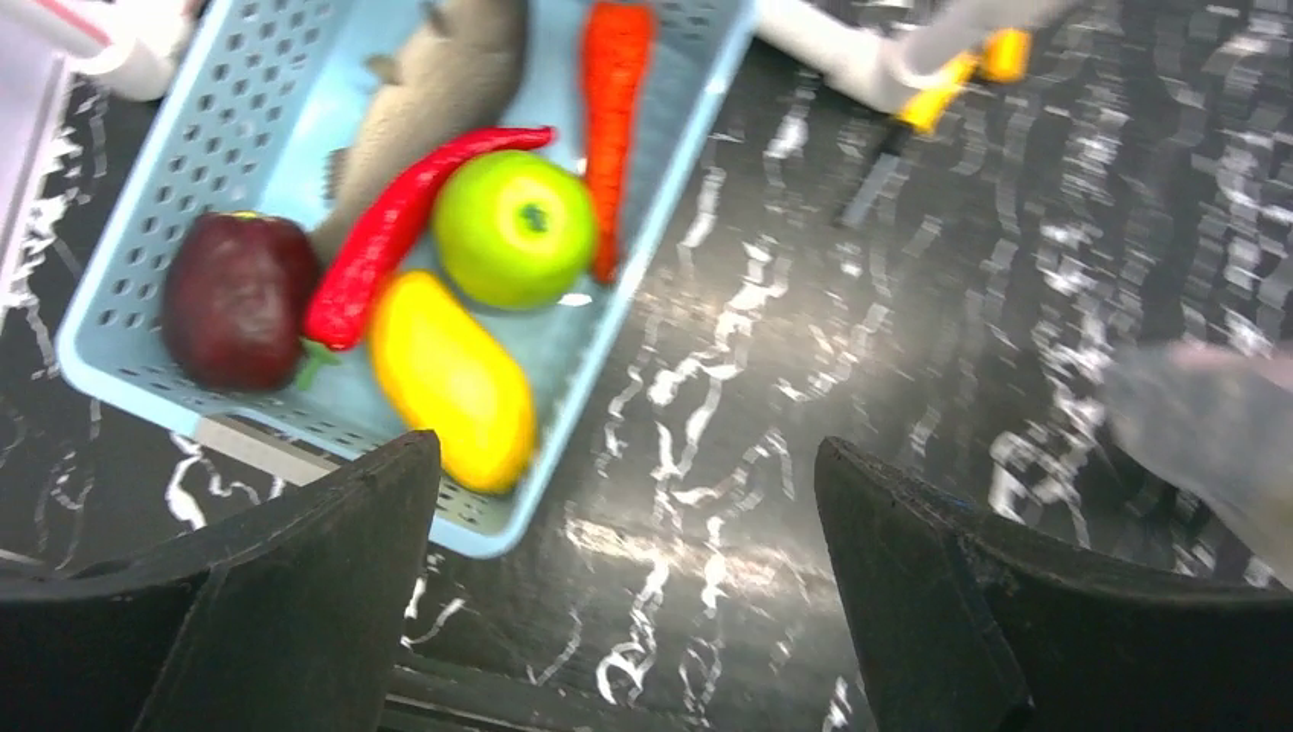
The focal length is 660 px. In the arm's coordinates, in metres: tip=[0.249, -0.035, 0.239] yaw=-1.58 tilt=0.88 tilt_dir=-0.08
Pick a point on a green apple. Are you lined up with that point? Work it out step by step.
Green apple: at (514, 217)
Where the gripper would land if lowered vertically: (593, 402)
Offset right in the image ≈ -0.039 m
Offset up in the image ≈ 0.087 m
Image right, in the arm's axes = (cos(yaw), sin(yaw)) = (cos(-1.58), sin(-1.58)) = (-0.009, -1.000)
Image up, in the arm's axes = (-sin(yaw), cos(yaw)) = (1.000, -0.009)
Move = offset right × image right + offset up × image up = -0.039 × (-0.009, -1.000) + 0.087 × (1.000, -0.009) = (0.087, 0.038) m
Goal = tip + move = (0.249, -0.035) + (0.087, 0.038) = (0.336, 0.003) m
Length of the move = √(0.087² + 0.038²) = 0.095 m
Lined up (within 0.02 m)? 0.095 ≥ 0.02, so no
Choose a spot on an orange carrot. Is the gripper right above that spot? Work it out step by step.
Orange carrot: at (616, 31)
Where the gripper would land if lowered vertically: (593, 402)
Offset right in the image ≈ 0.008 m
Offset up in the image ≈ 0.191 m
Image right, in the arm's axes = (cos(yaw), sin(yaw)) = (cos(-1.58), sin(-1.58)) = (-0.009, -1.000)
Image up, in the arm's axes = (-sin(yaw), cos(yaw)) = (1.000, -0.009)
Move = offset right × image right + offset up × image up = 0.008 × (-0.009, -1.000) + 0.191 × (1.000, -0.009) = (0.191, -0.010) m
Goal = tip + move = (0.249, -0.035) + (0.191, -0.010) = (0.440, -0.045) m
Length of the move = √(0.191² + (-0.010)²) = 0.191 m
Lined up (within 0.02 m)? 0.191 ≥ 0.02, so no
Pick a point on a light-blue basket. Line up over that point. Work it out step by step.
Light-blue basket: at (267, 99)
Where the gripper would land if lowered vertically: (593, 402)
Offset right in the image ≈ -0.162 m
Offset up in the image ≈ 0.150 m
Image right, in the arm's axes = (cos(yaw), sin(yaw)) = (cos(-1.58), sin(-1.58)) = (-0.009, -1.000)
Image up, in the arm's axes = (-sin(yaw), cos(yaw)) = (1.000, -0.009)
Move = offset right × image right + offset up × image up = -0.162 × (-0.009, -1.000) + 0.150 × (1.000, -0.009) = (0.151, 0.161) m
Goal = tip + move = (0.249, -0.035) + (0.151, 0.161) = (0.400, 0.126) m
Length of the move = √(0.151² + 0.161²) = 0.221 m
Lined up before moving (within 0.02 m)? 0.221 ≥ 0.02, so no
